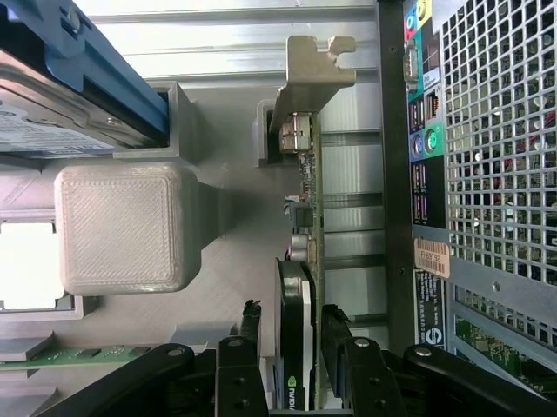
farther target (the point at <70, 212>, the gpu near <296, 279>): the gpu near <296, 279>
the point at <167, 121> camera depth: 7 inches
depth at the point at <511, 276>: 5 inches
depth of the point at <238, 283>: 8 inches
sensor-to-point at <275, 158> distance: 8 inches
nearer the camera, the point at <553, 256> or the point at <301, 253>: the point at <553, 256>
